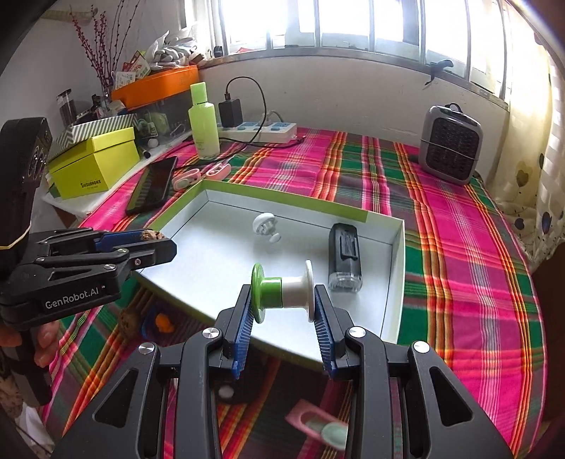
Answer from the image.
Along the camera's viewing axis, the point at (416, 150) is 40.2 centimetres out.
Looking through the camera, the point at (354, 86) is about 44.1 centimetres away.
In the comparison between the point at (128, 267) and the point at (203, 284), the closer to the camera is the point at (128, 267).
The photo places the point at (356, 341) at a depth of 7.2 centimetres.
The point at (129, 84) appears at a camera distance of 37.8 centimetres.
The distance separating the point at (416, 150) and the point at (129, 84) is roughly 76.7 centimetres.
The point at (128, 267) and the point at (356, 341) sit about 13.3 centimetres from each other.
The distance between the lens and the point at (263, 258) is 20.9 centimetres.
